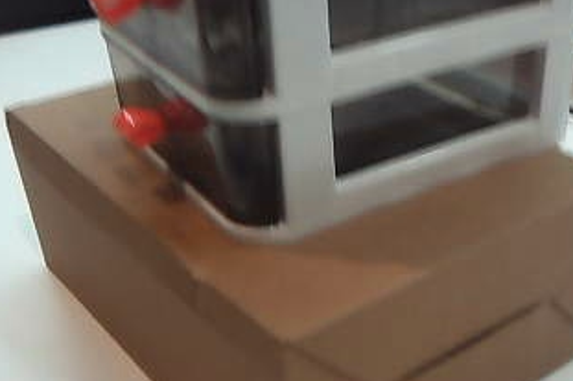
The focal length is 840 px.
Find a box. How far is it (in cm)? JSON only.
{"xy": [323, 356], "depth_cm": 26.9}
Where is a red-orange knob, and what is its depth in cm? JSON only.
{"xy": [115, 0], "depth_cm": 29.3}
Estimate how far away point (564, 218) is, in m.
0.326
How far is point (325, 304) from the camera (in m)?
0.272
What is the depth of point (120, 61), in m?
0.340
